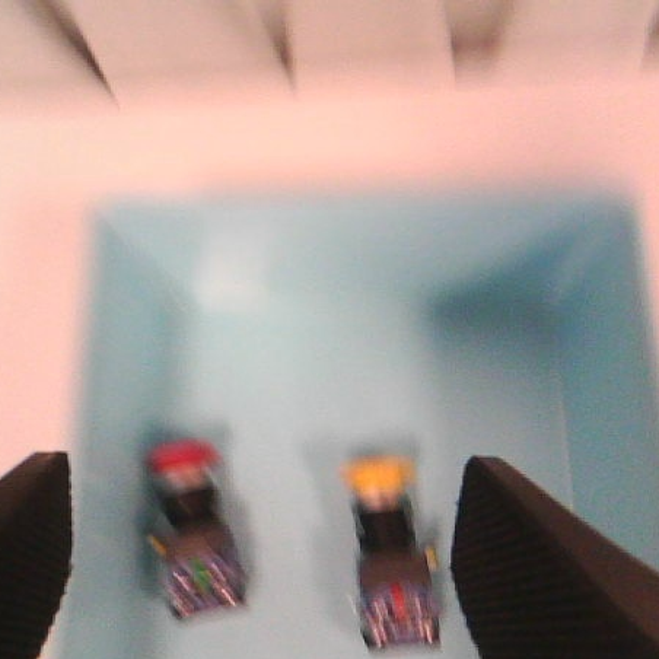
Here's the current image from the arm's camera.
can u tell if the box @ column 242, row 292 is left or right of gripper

left

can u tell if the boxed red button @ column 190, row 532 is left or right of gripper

left

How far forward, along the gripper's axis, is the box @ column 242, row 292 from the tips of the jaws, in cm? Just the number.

28.7

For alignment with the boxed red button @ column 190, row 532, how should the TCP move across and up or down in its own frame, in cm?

left 3.8 and down 13.6

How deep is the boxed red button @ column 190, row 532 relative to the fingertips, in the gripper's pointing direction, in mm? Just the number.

186

